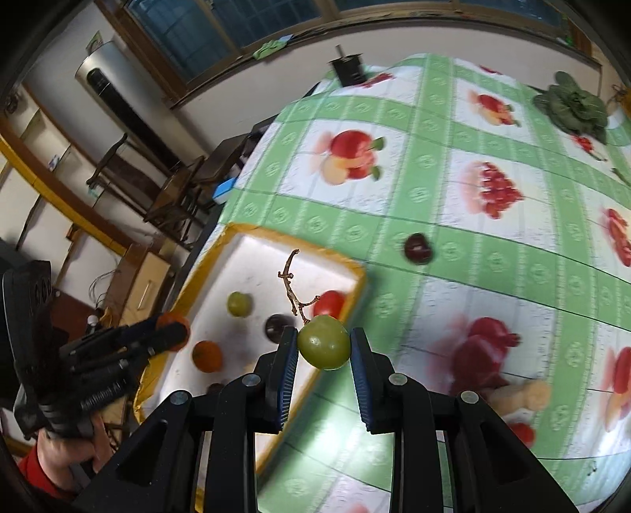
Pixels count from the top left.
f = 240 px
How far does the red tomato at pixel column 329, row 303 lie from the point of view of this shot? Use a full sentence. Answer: The red tomato at pixel column 329, row 303 sits 0.201 m from the camera.
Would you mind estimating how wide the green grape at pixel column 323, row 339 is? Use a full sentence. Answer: A gripper closing on the green grape at pixel column 323, row 339 needs an opening of about 0.027 m.
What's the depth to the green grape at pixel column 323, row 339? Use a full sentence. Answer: In camera coordinates, the green grape at pixel column 323, row 339 has a depth of 0.112 m.
